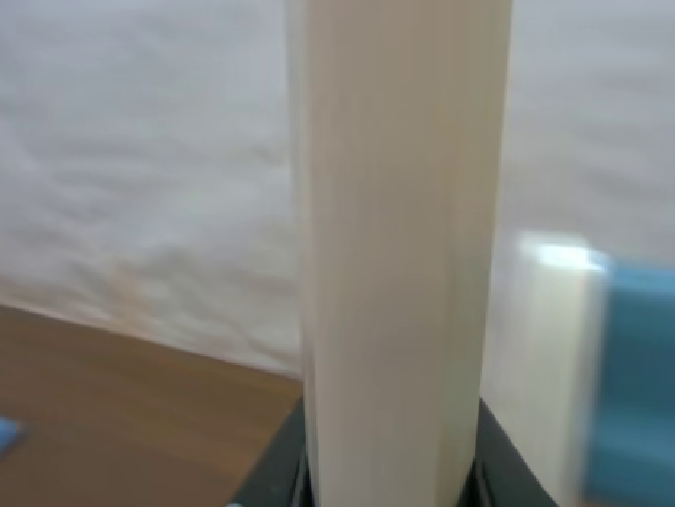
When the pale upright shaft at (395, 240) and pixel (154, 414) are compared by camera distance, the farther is pixel (154, 414).
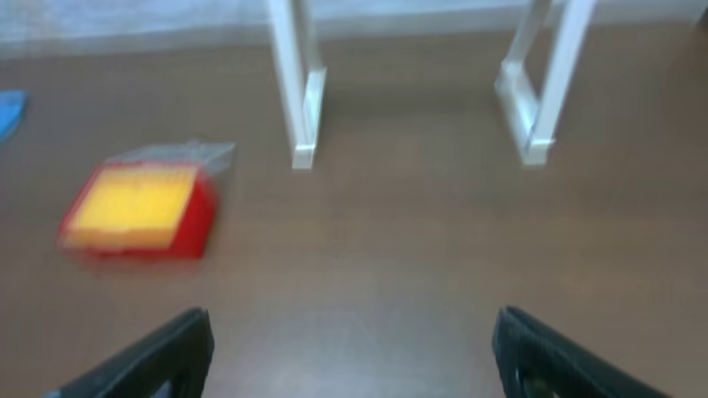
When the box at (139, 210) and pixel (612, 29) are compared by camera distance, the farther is pixel (612, 29).
